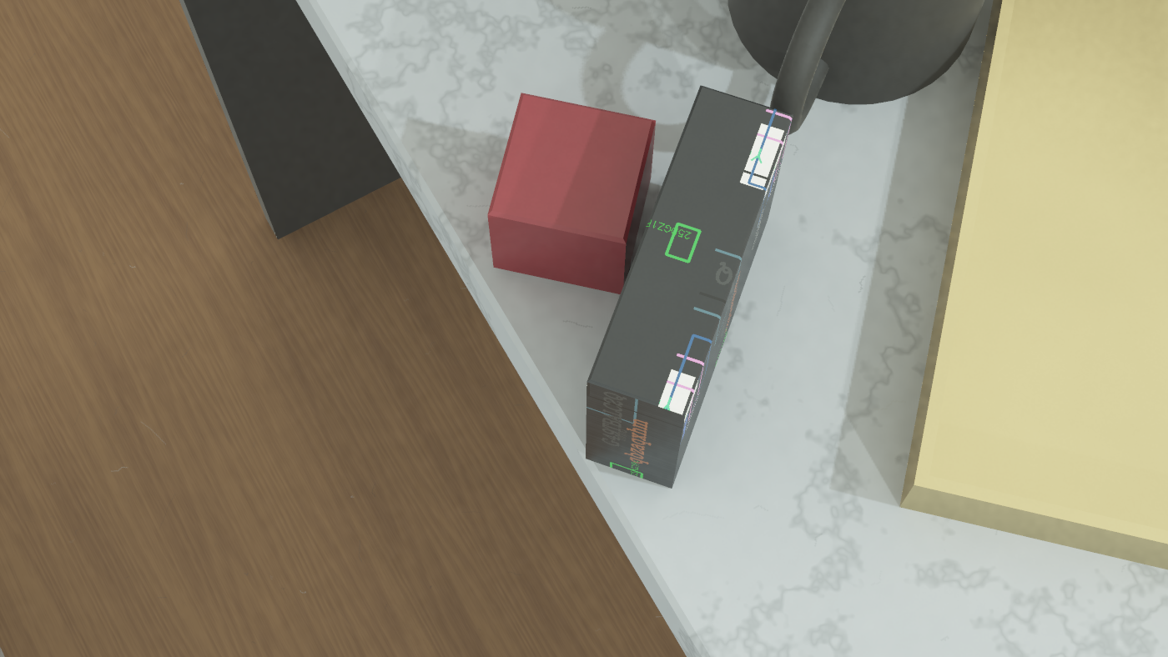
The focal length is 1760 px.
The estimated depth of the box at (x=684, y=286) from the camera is 482mm.
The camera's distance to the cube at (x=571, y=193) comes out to 525mm.
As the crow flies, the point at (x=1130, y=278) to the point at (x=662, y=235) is 169mm.
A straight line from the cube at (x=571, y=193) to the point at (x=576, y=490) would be 716mm long.
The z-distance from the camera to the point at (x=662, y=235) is 487mm.
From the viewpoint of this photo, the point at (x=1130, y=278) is 559mm away.
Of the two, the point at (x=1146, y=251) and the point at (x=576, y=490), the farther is the point at (x=576, y=490).
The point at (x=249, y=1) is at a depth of 1017mm.
